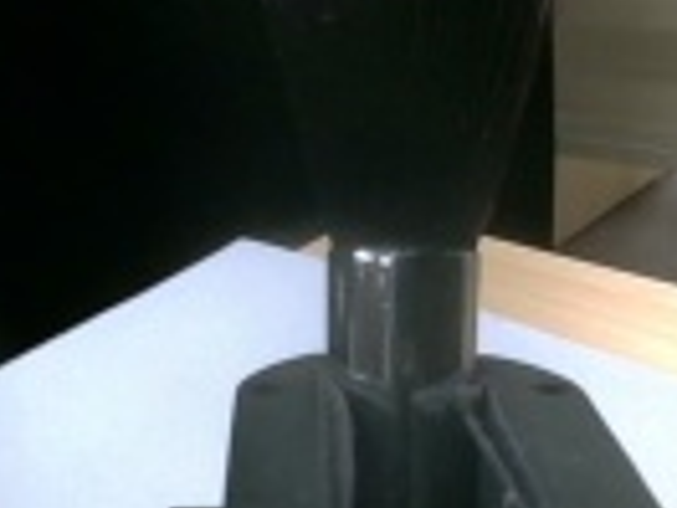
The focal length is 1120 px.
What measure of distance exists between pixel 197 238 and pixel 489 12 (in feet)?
3.247

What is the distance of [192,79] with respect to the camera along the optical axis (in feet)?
3.417

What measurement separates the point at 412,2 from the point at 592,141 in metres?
1.751

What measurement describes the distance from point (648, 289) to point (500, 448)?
1.631 feet

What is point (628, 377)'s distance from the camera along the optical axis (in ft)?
1.497

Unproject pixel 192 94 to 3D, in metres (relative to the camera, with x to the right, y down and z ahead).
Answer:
(-0.135, -0.144, 1.043)

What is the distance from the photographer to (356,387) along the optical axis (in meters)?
0.089

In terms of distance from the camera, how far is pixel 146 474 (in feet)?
1.471

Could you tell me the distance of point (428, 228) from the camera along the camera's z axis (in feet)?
0.276

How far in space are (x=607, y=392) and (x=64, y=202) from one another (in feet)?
2.044

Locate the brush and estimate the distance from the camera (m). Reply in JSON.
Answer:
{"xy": [402, 23], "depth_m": 0.079}

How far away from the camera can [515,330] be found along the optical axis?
0.505 meters

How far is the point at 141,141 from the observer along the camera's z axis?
1005 millimetres

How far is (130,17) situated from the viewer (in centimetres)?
98.9

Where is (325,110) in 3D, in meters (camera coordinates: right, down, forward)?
(-0.001, -0.010, 0.083)
